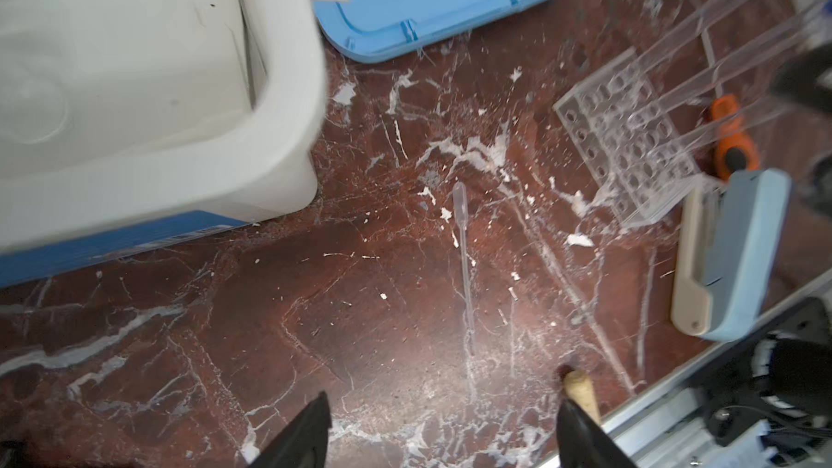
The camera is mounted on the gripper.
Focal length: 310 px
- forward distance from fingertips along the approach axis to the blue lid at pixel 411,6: 263 mm
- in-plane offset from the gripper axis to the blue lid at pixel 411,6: left 22 mm; up 137 mm
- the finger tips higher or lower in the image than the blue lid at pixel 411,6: lower
